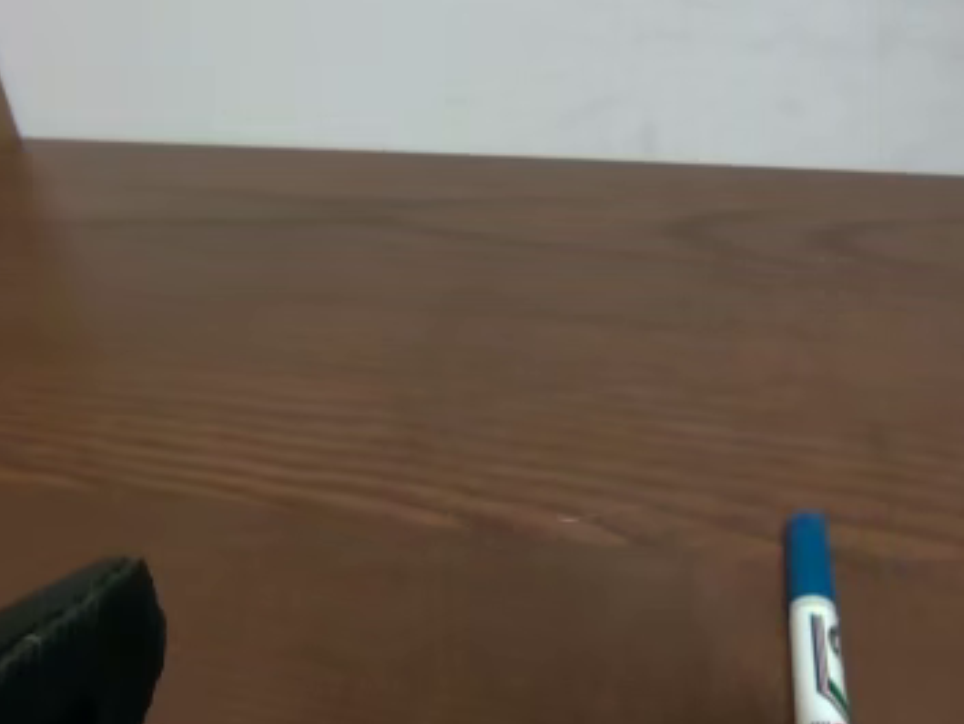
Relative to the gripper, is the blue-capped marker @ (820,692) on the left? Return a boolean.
false
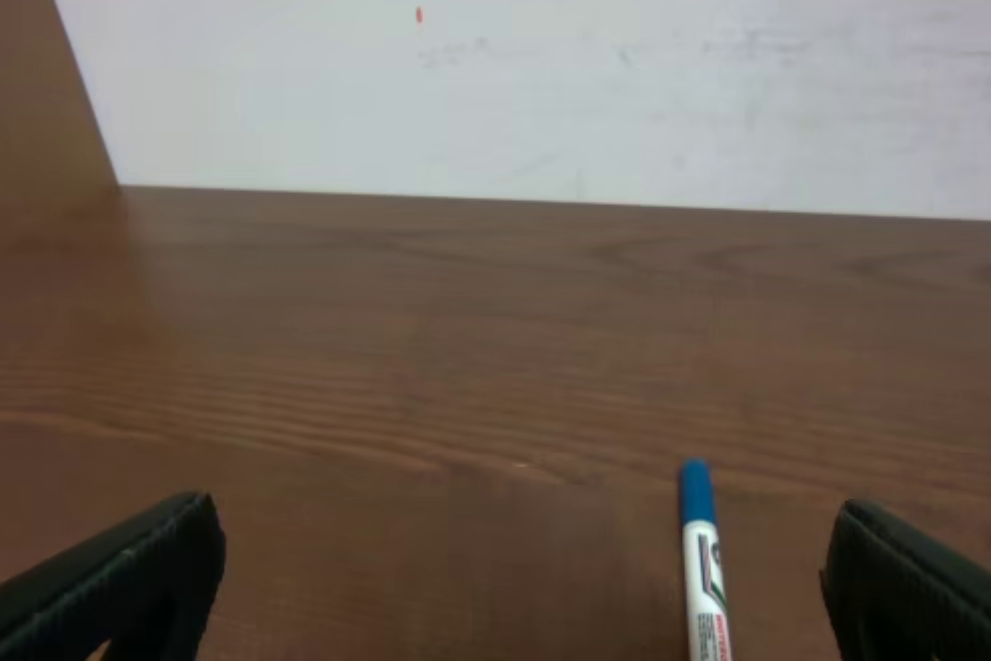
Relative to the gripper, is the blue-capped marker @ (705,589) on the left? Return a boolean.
false
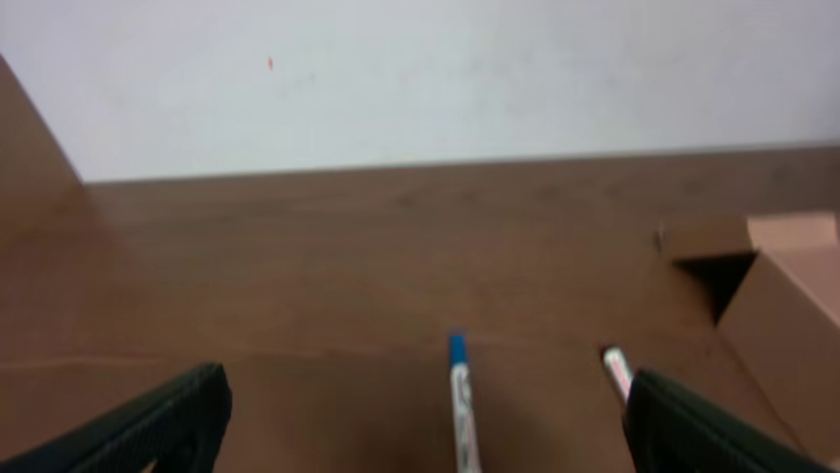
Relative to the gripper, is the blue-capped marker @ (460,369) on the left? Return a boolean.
false
